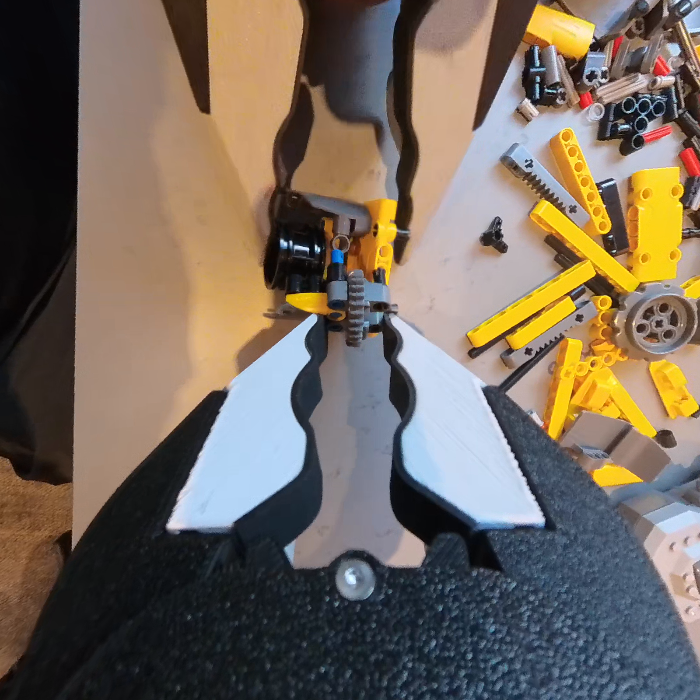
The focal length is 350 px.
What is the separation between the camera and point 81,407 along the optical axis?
0.587ft

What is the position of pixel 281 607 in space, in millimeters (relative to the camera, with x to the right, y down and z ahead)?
(-9, 35, 48)

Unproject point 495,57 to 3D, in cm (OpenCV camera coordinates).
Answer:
(4.6, -9.2, 11.1)

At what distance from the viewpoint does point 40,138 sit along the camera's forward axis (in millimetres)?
225

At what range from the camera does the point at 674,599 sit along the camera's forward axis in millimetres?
179

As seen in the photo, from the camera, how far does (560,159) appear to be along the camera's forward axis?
17.7 cm

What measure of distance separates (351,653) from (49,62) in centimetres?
33.1

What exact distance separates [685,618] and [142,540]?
0.270m

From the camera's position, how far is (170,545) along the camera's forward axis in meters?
0.060

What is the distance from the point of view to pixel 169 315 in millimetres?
177

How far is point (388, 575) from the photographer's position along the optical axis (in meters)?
0.051

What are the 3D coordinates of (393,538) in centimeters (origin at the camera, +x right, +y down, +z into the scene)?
(2.6, 10.8, 20.1)

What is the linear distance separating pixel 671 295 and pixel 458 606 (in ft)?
0.639

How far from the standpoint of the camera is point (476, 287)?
186 millimetres

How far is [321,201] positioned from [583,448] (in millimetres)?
190

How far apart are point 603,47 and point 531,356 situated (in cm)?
15.4

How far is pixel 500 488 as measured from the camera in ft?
0.225

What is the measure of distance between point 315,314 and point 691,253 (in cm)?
21.3
